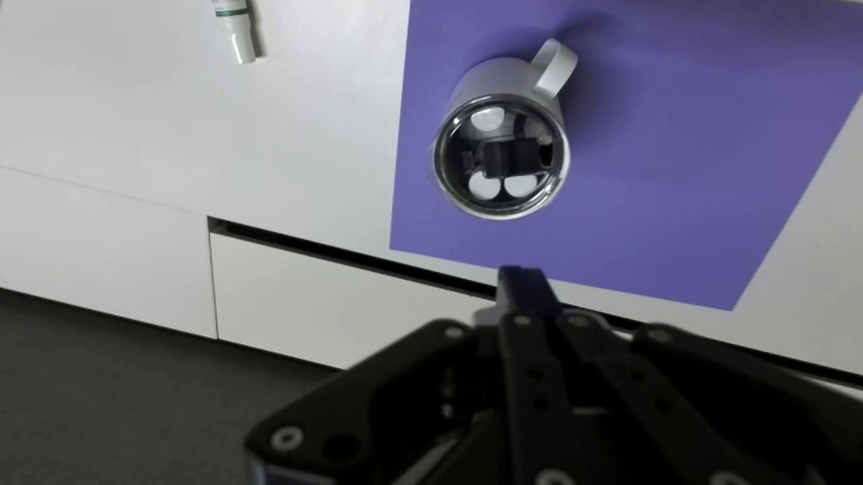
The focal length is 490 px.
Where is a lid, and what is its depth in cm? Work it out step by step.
Position in the image: (499, 143)
Edge pixels: (434, 156), (563, 156)
Apparent span = 563 - 434 = 129 px
Physical span ~ 8.0 cm
Depth = focal length * physical span / apparent span = 490 * 8.0 / 129 = 30.4 cm
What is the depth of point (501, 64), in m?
0.348
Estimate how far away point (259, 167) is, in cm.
45.0
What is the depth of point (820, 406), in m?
0.096
